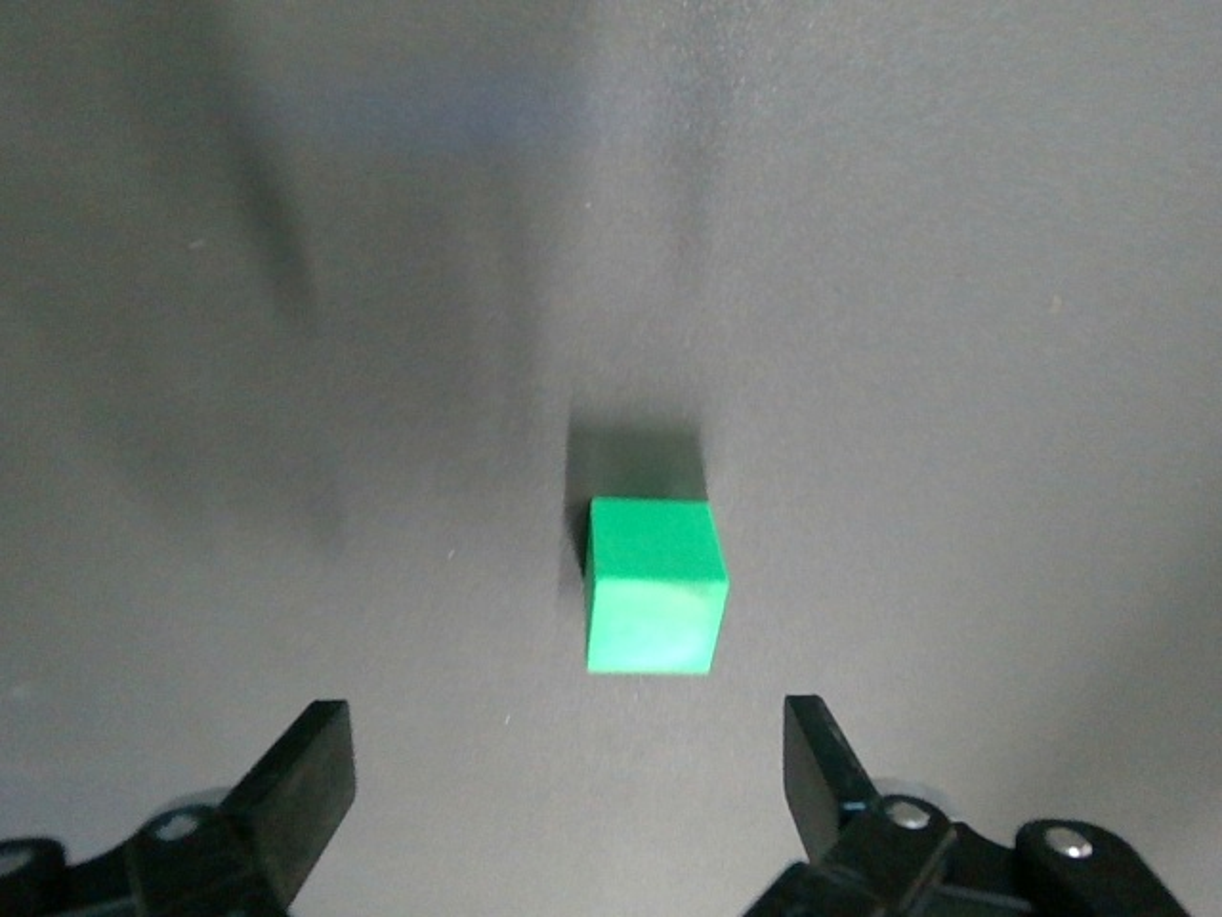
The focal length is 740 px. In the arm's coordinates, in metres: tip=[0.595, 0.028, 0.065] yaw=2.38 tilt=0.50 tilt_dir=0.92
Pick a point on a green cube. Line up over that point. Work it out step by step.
Green cube: at (653, 583)
Spot straight below the gripper: (566, 545)
Offset right in the picture ≈ 0.023 m
Offset up in the picture ≈ 0.014 m, after correcting for the viewing angle (in raw pixels, the point is below the landing spot)
Picture right, in the arm's axes = (cos(yaw), sin(yaw)) = (cos(2.38), sin(2.38)) = (-0.724, 0.690)
Picture up, in the arm's axes = (-sin(yaw), cos(yaw)) = (-0.690, -0.724)
Move = offset right * picture right + offset up * picture up = 0.023 * (-0.724, 0.690) + 0.014 * (-0.690, -0.724) = (-0.026, 0.006) m
New position = tip + move = (0.595, 0.028) + (-0.026, 0.006) = (0.569, 0.034) m
Distance to move = sqrt((-0.026)^2 + 0.006^2) = 0.027 m
Lined up already (within 0.02 m)? 0.027 >= 0.02, so no
